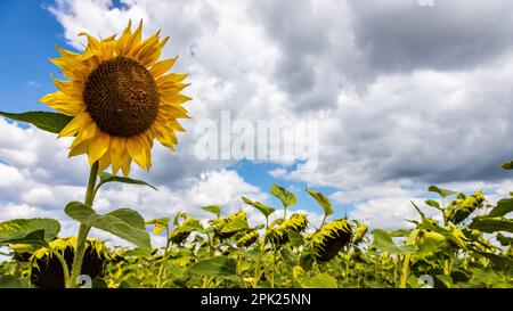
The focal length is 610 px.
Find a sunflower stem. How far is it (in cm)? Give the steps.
Location: (83, 230)
Opposite edges: (72, 287), (96, 162)
Span in pixels = sqrt((96 - 72)^2 + (287 - 162)^2) = 127 px
True span: about 19.3 cm
Depth = focal length * true span / span in pixels = 610 * 19.3 / 127 = 92.7 cm
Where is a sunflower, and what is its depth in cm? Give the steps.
Location: (119, 99)
Opposite edges: (114, 35), (124, 174)
Span in pixels = sqrt((124 - 114)^2 + (174 - 35)^2) = 139 px
True span: about 25.3 cm
Depth = focal length * true span / span in pixels = 610 * 25.3 / 139 = 111.0 cm
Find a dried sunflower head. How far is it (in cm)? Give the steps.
Location: (66, 248)
Opposite edges: (30, 271), (108, 251)
Span in pixels = sqrt((108 - 30)^2 + (271 - 251)^2) = 81 px
True span: about 14.6 cm
Depth = focal length * true span / span in pixels = 610 * 14.6 / 81 = 110.0 cm
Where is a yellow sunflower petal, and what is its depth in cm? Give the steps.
Location: (64, 103)
Opposite edges: (40, 98), (84, 109)
Span in pixels = sqrt((84 - 40)^2 + (109 - 98)^2) = 45 px
True span: about 8.1 cm
Depth = focal length * true span / span in pixels = 610 * 8.1 / 45 = 109.8 cm
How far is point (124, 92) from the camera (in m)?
1.08
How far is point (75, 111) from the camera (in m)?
1.07
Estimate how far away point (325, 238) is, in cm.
113.7
